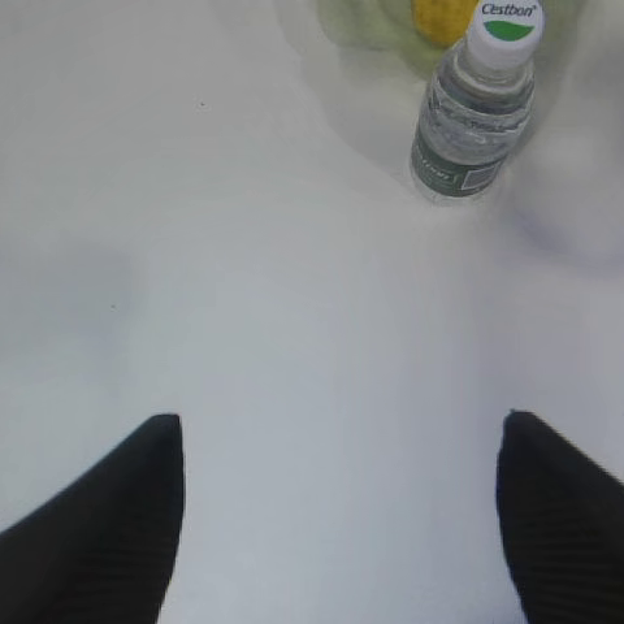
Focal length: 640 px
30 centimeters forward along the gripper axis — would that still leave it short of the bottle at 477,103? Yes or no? no
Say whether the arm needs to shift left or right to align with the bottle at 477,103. right
